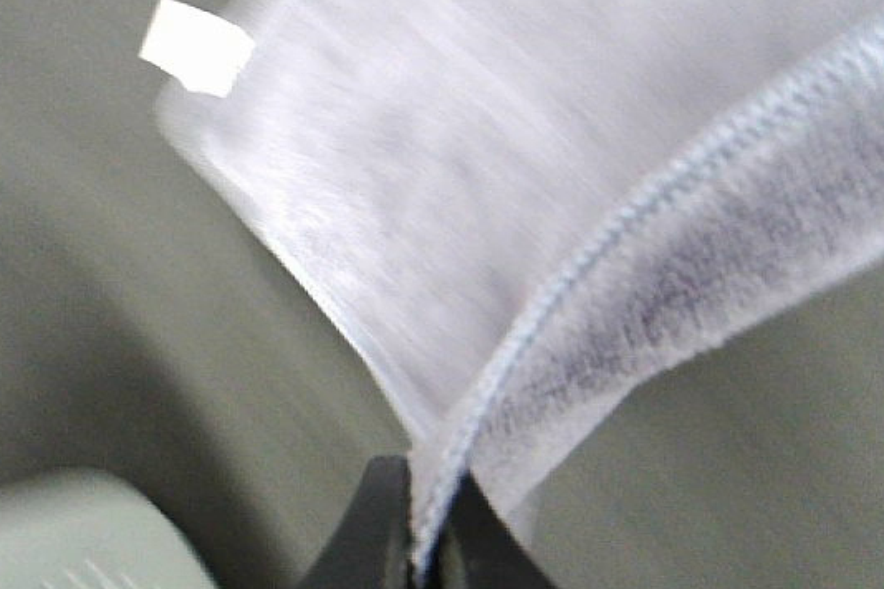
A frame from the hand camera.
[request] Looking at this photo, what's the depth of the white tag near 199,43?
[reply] Somewhere near 322 millimeters.
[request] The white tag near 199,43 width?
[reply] Close to 31 millimeters.
